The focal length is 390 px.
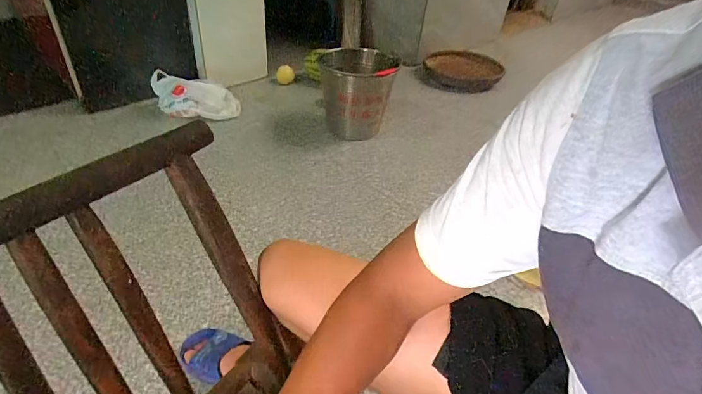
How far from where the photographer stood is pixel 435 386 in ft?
1.39

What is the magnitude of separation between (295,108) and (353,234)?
0.80 m

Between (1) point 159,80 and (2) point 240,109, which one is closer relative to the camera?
(1) point 159,80

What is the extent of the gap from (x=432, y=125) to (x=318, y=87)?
0.52 meters

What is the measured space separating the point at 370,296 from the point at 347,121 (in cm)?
124.4

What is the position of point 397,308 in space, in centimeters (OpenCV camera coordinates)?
(4.3, 10.4, 36.9)

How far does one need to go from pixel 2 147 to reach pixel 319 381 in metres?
1.20

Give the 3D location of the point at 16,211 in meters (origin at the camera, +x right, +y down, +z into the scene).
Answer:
(-0.271, 0.011, 0.299)

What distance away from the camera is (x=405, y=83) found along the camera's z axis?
1509 millimetres

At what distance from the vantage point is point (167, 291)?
91.4 centimetres

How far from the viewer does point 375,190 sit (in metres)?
1.32

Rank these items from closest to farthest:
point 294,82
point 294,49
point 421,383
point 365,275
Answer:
point 365,275 → point 421,383 → point 294,49 → point 294,82

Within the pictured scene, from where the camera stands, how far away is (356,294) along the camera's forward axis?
14.99 inches

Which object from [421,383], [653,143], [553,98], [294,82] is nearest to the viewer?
[653,143]

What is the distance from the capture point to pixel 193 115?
54.78 inches

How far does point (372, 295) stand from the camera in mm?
369

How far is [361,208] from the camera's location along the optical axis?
1.25 meters

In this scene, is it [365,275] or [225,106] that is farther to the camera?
[225,106]

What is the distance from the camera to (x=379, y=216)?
1226mm

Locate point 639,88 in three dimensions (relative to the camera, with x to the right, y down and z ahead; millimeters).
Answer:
(152, -58, 210)

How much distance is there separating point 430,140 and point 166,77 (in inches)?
40.16

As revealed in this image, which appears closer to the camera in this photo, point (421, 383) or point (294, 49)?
point (421, 383)

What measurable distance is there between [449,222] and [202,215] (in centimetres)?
25.3
